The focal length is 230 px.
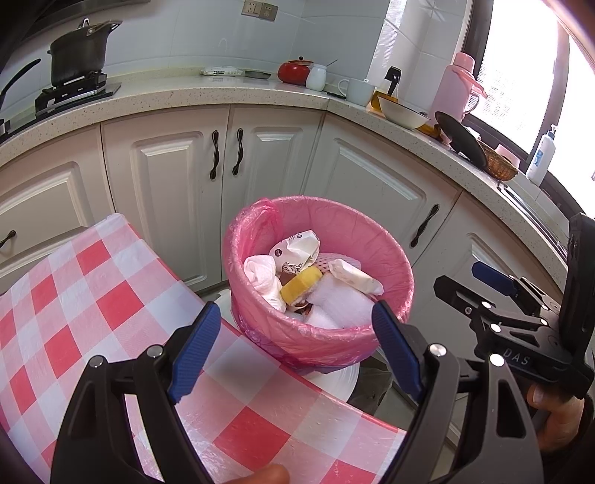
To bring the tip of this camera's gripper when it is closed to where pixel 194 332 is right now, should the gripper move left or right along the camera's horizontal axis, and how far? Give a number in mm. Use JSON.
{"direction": "left", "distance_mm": 44}

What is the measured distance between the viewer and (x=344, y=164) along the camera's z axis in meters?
0.63

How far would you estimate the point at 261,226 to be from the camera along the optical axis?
1.098 ft

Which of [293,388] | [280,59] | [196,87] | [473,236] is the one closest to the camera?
[293,388]

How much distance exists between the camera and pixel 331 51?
2.327 feet

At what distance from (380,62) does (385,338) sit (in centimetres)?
95.9

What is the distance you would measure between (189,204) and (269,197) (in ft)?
0.90

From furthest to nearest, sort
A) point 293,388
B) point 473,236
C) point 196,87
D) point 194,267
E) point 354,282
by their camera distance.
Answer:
point 194,267
point 473,236
point 196,87
point 354,282
point 293,388

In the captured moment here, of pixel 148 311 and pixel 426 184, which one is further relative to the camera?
pixel 426 184

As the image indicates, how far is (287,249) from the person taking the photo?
353 mm

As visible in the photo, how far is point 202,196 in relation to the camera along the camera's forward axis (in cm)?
56.3

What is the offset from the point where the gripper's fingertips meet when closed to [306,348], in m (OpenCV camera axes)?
(0.011, 0.068, 0.082)

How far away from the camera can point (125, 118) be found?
30.1cm

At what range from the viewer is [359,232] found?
367mm

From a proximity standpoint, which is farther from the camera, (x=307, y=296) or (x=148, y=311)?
(x=307, y=296)

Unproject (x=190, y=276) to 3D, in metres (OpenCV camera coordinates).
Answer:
(-0.369, 0.110, 0.737)

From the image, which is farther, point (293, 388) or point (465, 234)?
point (465, 234)

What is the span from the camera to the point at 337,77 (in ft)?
2.46

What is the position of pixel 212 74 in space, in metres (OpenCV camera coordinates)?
(-0.332, -0.675, 0.680)

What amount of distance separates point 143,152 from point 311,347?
48.4 centimetres

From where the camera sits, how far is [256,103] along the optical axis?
0.44m

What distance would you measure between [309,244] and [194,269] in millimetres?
524

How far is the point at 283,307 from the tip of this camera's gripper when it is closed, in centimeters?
19.0

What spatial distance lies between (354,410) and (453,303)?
166 mm

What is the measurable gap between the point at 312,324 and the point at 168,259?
0.53 metres

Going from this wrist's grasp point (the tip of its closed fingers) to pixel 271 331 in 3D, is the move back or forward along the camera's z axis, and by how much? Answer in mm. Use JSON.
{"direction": "forward", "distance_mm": 81}

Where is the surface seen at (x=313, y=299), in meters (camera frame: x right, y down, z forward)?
(0.025, 0.078, 0.323)
